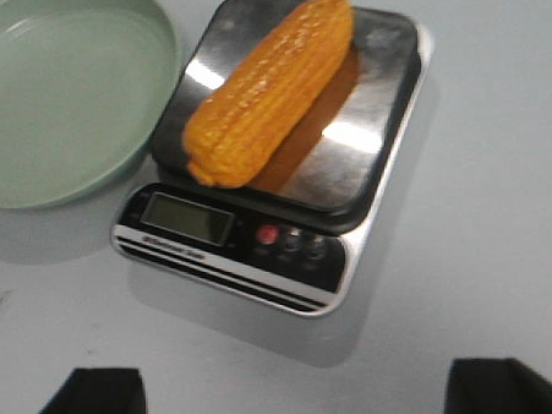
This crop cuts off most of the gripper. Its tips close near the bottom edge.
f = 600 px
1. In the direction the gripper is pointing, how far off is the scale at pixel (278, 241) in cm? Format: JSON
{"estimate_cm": 21.6}
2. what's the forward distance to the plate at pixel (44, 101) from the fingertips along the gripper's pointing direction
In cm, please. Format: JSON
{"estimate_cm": 35.0}
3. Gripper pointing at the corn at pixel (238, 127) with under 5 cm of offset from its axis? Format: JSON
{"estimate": true}
